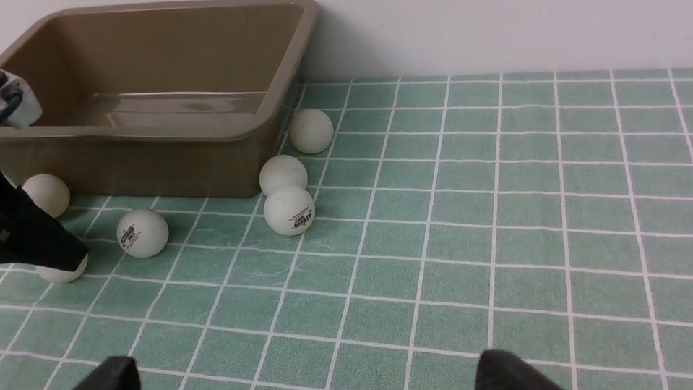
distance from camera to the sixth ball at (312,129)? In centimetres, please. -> I'd say 57.8 cm.
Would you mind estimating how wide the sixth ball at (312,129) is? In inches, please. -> I'd put it at 1.6 in.
